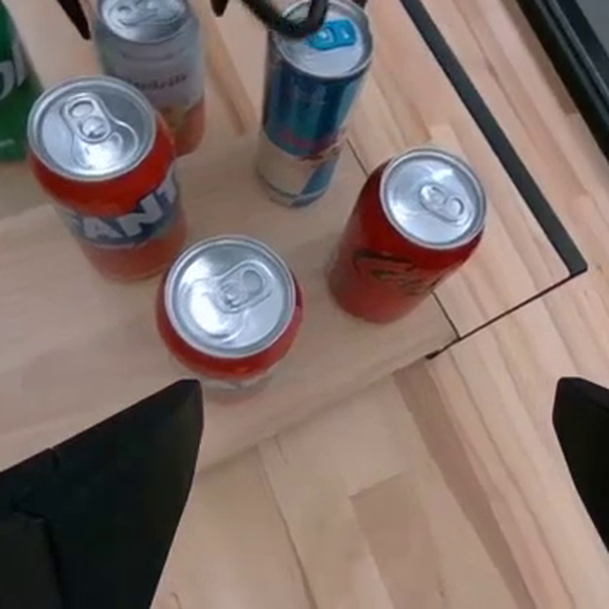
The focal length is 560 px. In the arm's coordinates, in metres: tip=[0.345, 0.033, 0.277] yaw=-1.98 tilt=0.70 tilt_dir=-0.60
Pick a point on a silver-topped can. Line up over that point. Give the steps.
Silver-topped can: at (227, 296)
Where the gripper would land: (281, 461)
Error right in the image ≈ -0.037 m
Error up in the image ≈ 0.060 m
Image right, in the arm's axes = (cos(yaw), sin(yaw)) = (cos(-1.98), sin(-1.98)) = (-0.398, -0.917)
Image up, in the arm's axes = (-sin(yaw), cos(yaw)) = (0.917, -0.398)
Move = error right · image right + error up · image up = -0.037 · (-0.398, -0.917) + 0.060 · (0.917, -0.398) = (0.070, 0.010) m
New position = tip + move = (0.345, 0.033) + (0.070, 0.010) = (0.415, 0.043) m
Distance to move = √(0.070² + 0.010²) = 0.071 m
Lined up to begin with (within 0.02 m)? 0.071 ≥ 0.02, so no
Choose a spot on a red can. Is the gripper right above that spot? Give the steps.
Red can: at (415, 224)
Where the gripper would land: (281, 461)
Error right in the image ≈ 0.049 m
Error up in the image ≈ 0.102 m
Image right, in the arm's axes = (cos(yaw), sin(yaw)) = (cos(-1.98), sin(-1.98)) = (-0.398, -0.917)
Image up, in the arm's axes = (-sin(yaw), cos(yaw)) = (0.917, -0.398)
Move = error right · image right + error up · image up = 0.049 · (-0.398, -0.917) + 0.102 · (0.917, -0.398) = (0.074, -0.086) m
New position = tip + move = (0.345, 0.033) + (0.074, -0.086) = (0.419, -0.053) m
Distance to move = √(0.074² + (-0.086)²) = 0.113 m
Lined up (within 0.02 m)? 0.113 ≥ 0.02, so no
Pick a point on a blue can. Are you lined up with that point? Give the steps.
Blue can: at (315, 66)
Where the gripper would land: (281, 461)
Error right in the image ≈ -0.002 m
Error up in the image ≈ 0.176 m
Image right, in the arm's axes = (cos(yaw), sin(yaw)) = (cos(-1.98), sin(-1.98)) = (-0.398, -0.917)
Image up, in the arm's axes = (-sin(yaw), cos(yaw)) = (0.917, -0.398)
Move = error right · image right + error up · image up = -0.002 · (-0.398, -0.917) + 0.176 · (0.917, -0.398) = (0.162, -0.068) m
New position = tip + move = (0.345, 0.033) + (0.162, -0.068) = (0.507, -0.035) m
Distance to move = √(0.162² + (-0.068)²) = 0.176 m
Lined up (within 0.02 m)? 0.176 ≥ 0.02, so no
